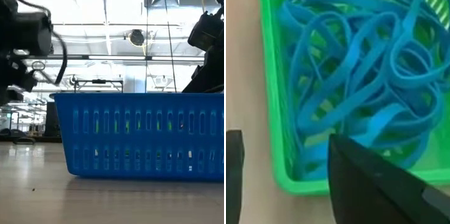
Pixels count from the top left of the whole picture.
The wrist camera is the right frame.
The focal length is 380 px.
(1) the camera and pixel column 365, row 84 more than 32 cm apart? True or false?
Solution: False
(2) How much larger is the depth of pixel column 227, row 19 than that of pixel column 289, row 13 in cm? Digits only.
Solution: 4.3
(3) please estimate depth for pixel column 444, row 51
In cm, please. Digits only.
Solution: 22.2
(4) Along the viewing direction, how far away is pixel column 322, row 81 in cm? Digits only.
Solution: 19.7
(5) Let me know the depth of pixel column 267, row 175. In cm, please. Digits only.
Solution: 19.7
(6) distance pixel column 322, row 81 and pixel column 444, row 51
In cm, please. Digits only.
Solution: 7.2
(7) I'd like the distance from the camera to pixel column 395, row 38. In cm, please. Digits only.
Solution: 19.5
